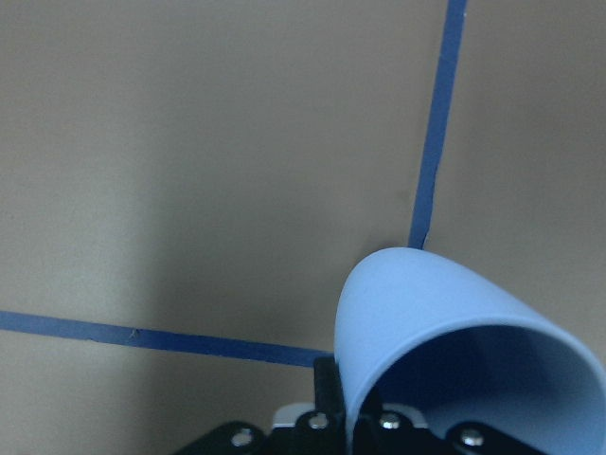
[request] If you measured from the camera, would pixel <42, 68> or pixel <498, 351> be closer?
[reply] Going with pixel <498, 351>.
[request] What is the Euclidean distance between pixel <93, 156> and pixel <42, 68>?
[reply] Around 50 mm.
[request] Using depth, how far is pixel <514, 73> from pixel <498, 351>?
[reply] It comes to 139 mm.
